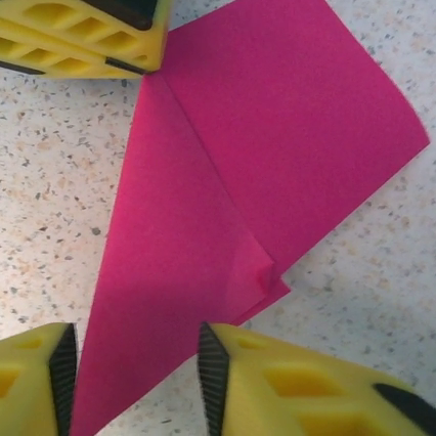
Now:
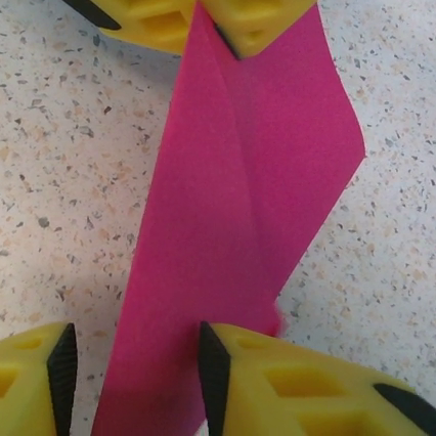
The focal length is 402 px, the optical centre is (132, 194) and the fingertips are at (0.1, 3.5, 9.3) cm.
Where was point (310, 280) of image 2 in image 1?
[341, 257]
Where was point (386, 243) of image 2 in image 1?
[423, 214]
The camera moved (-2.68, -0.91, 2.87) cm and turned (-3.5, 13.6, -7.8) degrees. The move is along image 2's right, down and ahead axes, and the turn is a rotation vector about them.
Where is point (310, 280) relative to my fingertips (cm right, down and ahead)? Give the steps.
Same point in image 1: (341, 257)
Lens distortion: small
Without the rotation = (341, 257) rotated by (3.5, -13.6, 7.8) degrees = (223, 247)
Parallax in x = 223 − 310 = -87 px
Pixels from centre = 223 − 132 = 91 px
Depth = (focal length × move right − pixels from centre × move ahead) ÷ parallax = (402 × (-2.68) − 91 × 2.87) ÷ (-87) = (-1077.36 − 261.17) ÷ (-87) = -1338.53 ÷ (-87) = 15.4 cm
Right of the camera = (x − centre x) × depth ÷ focal length = (310 − 132) × 15.4 ÷ 402 = 6.8 cm
Down from the camera = (y − centre y) × depth ÷ focal length = (280 − 194) × 15.4 ÷ 402 = 3.3 cm
From the fingertips = (right, down, depth) − fingertips = (6.8, 3.3, 15.4) − (0.1, 3.5, 9.3) = (6.7, -0.2, 6.1) cm
Between the fingers? no
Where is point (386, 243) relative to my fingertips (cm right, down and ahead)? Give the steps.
Same point in image 1: (423, 214)
Lens distortion: small
Without the rotation = (423, 214) rotated by (3.5, -13.6, 7.8) degrees = (293, 217)
Parallax in x = 293 − 386 = -93 px
Pixels from centre = 293 − 132 = 161 px
Depth = (focal length × move right − pixels from centre × move ahead) ÷ parallax = (402 × (-2.68) − 161 × 2.87) ÷ (-93) = (-1077.36 − 462.07) ÷ (-93) = -1539.43 ÷ (-93) = 16.6 cm
Right of the camera = (x − centre x) × depth ÷ focal length = (386 − 132) × 16.6 ÷ 402 = 10.5 cm
Down from the camera = (y − centre y) × depth ÷ focal length = (243 − 194) × 16.6 ÷ 402 = 2.0 cm
From the fingertips = (right, down, depth) − fingertips = (10.5, 2.0, 16.6) − (0.1, 3.5, 9.3) = (10.4, -1.5, 7.3) cm
Between the fingers? no
